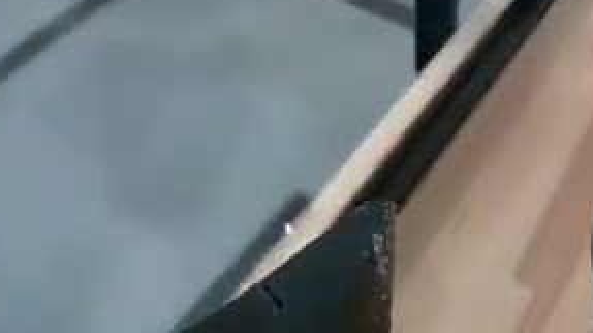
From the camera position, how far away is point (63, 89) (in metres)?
1.725

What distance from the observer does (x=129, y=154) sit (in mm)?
1572

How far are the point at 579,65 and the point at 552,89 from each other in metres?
0.029

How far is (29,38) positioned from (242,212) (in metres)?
0.821

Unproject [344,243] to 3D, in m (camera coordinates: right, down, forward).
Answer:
(0.006, 0.010, 0.089)

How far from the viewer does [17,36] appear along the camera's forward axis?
1870 millimetres

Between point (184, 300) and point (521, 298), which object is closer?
point (521, 298)

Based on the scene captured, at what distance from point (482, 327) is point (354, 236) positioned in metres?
0.259

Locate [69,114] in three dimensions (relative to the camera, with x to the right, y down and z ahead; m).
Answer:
(-0.507, -0.123, 1.676)

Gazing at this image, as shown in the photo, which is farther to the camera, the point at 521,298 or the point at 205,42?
the point at 205,42

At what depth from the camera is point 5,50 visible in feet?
6.051

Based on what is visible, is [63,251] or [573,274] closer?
[573,274]

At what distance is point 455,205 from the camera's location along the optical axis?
0.367 metres

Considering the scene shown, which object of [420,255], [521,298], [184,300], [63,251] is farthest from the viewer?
[63,251]

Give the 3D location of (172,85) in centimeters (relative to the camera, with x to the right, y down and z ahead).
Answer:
(-28.3, -19.4, 167.5)

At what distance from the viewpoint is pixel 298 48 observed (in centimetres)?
167.8

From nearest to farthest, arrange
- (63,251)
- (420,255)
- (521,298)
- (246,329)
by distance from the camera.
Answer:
(246,329) → (521,298) → (420,255) → (63,251)

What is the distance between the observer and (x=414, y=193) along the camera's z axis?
1.234 ft

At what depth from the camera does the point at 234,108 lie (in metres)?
1.597

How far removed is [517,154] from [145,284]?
3.608ft

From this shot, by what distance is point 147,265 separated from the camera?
140.1 centimetres

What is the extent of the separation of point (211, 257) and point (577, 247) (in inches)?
43.05

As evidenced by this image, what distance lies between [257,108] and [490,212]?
4.099 ft
